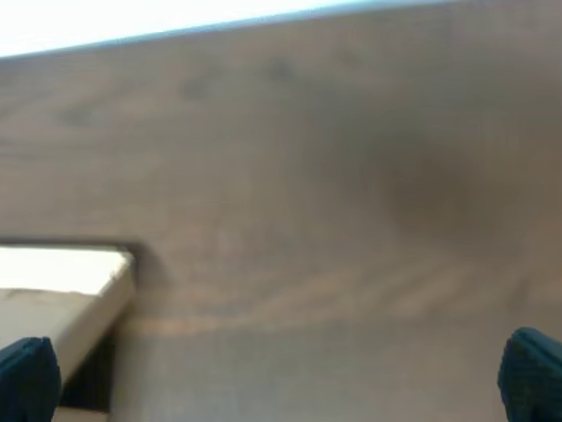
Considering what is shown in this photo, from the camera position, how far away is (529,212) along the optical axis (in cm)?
41.6

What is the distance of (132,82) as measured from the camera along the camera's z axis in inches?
20.61

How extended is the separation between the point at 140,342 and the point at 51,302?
81 millimetres

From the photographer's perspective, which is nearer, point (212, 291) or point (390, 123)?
point (212, 291)

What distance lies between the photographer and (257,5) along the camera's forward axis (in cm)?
51.3

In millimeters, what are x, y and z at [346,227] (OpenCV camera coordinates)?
(59, 14, 428)

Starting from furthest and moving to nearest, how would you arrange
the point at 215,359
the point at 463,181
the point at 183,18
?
1. the point at 183,18
2. the point at 463,181
3. the point at 215,359

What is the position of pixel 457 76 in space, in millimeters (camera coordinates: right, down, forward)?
(180, -137, 480)

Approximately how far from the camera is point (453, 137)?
0.453 meters

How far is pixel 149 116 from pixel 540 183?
38.9 cm

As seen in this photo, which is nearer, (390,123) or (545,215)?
(545,215)

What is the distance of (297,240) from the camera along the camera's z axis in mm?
428

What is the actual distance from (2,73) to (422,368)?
1.822 ft

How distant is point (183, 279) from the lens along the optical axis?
1.395ft

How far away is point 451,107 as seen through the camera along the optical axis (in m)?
0.466

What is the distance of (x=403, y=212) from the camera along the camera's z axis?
0.428 meters

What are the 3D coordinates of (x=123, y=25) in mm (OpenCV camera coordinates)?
(-177, -208, 522)

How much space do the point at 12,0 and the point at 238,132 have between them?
0.894 ft

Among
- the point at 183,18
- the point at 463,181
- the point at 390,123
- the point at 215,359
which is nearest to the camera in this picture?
the point at 215,359

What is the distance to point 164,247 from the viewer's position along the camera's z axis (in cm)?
44.0

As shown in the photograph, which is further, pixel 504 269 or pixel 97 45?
pixel 97 45

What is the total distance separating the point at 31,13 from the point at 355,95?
0.356 meters

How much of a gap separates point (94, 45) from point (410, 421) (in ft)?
1.675
